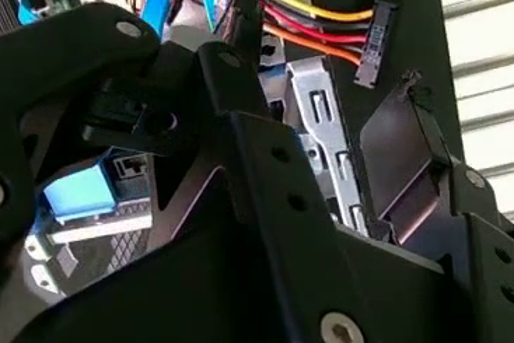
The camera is 0.335 metres above the work surface.
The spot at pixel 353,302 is 0.282 metres above the work surface.
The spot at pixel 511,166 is 0.000 metres above the work surface.
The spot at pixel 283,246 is 0.277 metres above the work surface.
